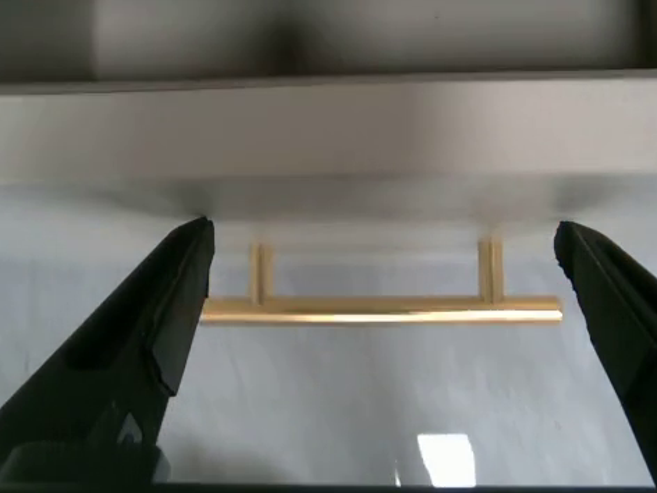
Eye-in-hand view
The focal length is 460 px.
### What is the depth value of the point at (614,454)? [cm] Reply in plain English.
The point at (614,454) has a depth from the camera of 61.1 centimeters.

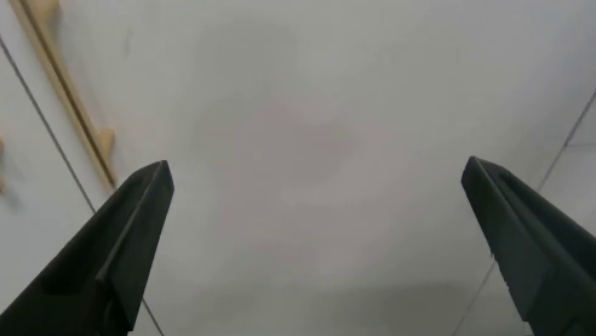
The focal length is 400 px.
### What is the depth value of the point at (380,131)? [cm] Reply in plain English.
The point at (380,131) has a depth from the camera of 29.6 centimeters.

